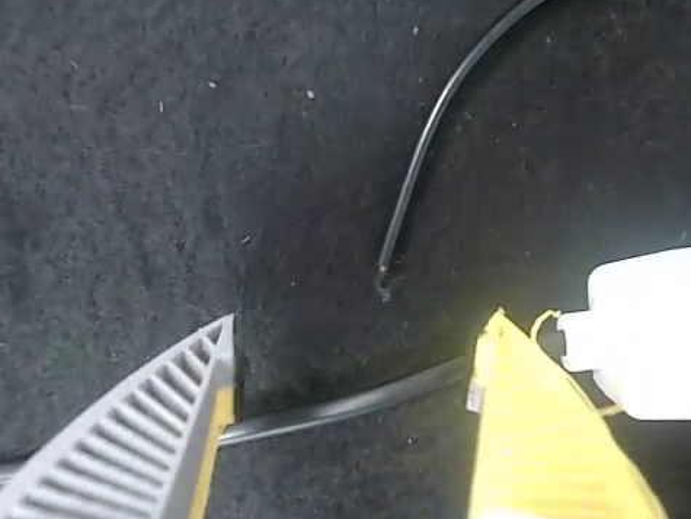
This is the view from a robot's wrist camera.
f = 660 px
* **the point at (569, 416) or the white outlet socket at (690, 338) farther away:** white outlet socket at (690, 338)
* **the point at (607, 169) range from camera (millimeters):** 139
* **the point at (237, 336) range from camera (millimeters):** 139
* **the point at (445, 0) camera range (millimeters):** 132
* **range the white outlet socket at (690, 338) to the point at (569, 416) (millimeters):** 39
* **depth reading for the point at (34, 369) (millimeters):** 139
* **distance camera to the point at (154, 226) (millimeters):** 135
